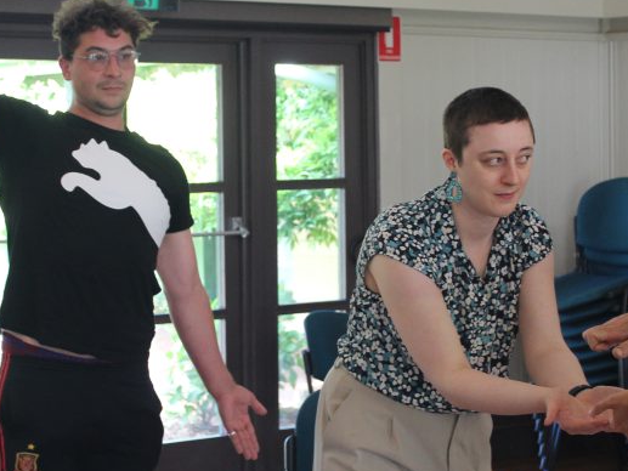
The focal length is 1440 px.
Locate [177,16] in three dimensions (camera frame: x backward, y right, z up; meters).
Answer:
(-6.31, -0.60, 0.96)

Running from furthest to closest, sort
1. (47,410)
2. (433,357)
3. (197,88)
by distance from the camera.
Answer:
(197,88) > (47,410) > (433,357)

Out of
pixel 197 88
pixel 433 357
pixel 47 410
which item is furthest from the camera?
pixel 197 88

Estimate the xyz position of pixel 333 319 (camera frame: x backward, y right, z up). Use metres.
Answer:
(-6.04, 0.08, -0.36)

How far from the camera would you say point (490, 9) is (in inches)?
288

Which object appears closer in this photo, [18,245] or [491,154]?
[491,154]

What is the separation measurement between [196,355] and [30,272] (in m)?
0.55

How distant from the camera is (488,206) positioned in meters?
2.84

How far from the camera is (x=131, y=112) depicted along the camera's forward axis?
6405 millimetres

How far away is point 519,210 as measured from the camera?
303 cm

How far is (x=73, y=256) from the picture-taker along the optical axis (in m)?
3.38

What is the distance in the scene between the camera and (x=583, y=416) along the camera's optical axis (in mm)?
2701

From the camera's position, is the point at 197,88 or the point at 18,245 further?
the point at 197,88

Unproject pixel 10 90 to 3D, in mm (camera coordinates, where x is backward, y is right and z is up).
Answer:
(-6167, -1304, 623)

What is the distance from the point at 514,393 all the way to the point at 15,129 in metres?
1.38

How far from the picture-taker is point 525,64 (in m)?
7.63

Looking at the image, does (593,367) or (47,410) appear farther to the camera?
(593,367)

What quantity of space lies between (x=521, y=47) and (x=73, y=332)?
4.73m

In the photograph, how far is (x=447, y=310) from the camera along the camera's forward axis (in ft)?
9.39

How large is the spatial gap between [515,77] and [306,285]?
167cm

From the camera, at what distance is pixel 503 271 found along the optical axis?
297 cm

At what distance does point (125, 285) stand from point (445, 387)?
1.01 metres

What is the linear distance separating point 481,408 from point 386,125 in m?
4.40
